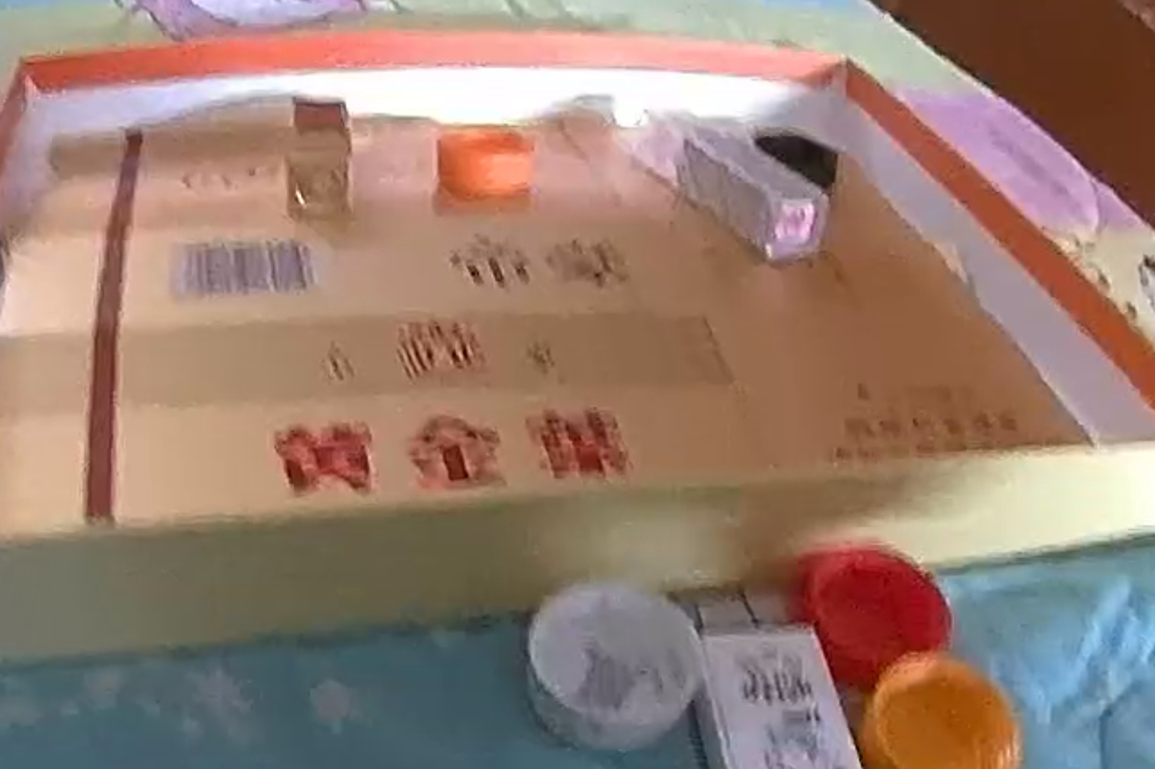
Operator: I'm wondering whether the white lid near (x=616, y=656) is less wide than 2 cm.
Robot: no
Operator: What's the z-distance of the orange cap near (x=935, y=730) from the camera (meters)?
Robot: Estimated at 0.186 m.
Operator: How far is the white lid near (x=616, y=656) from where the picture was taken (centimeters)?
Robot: Looks like 19.1 cm.
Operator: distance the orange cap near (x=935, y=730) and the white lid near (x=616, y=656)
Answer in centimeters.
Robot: approx 6.0 cm
